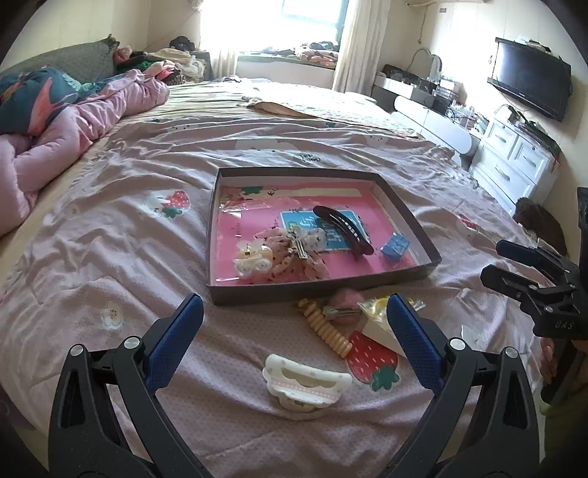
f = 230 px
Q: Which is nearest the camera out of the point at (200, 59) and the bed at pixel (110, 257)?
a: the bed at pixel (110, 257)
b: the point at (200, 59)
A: a: the bed at pixel (110, 257)
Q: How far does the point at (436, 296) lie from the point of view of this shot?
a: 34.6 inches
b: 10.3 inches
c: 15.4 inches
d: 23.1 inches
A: b: 10.3 inches
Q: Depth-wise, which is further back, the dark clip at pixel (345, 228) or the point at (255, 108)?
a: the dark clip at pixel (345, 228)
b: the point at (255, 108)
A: b: the point at (255, 108)
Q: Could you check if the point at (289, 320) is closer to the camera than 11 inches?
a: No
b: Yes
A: b: Yes
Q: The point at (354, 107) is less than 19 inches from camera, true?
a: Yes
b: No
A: b: No
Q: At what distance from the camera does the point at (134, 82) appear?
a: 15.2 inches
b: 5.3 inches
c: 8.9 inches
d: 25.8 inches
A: d: 25.8 inches
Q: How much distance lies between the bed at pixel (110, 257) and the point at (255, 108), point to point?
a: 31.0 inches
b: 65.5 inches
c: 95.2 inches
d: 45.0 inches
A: a: 31.0 inches
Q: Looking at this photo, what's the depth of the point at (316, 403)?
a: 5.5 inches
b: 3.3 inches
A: a: 5.5 inches
